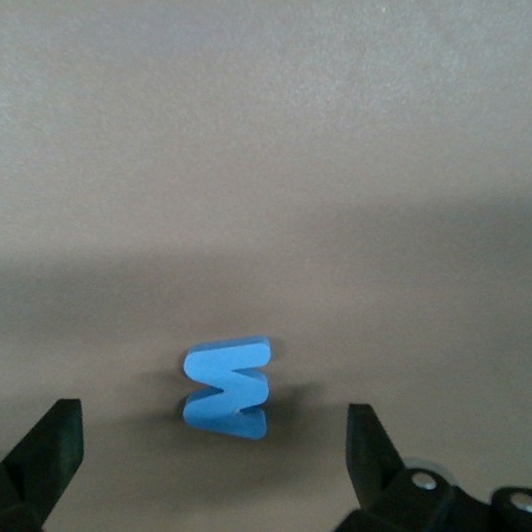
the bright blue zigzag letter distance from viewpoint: 6.6 in.
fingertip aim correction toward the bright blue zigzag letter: Right by 0.2 in, up by 0.5 in.
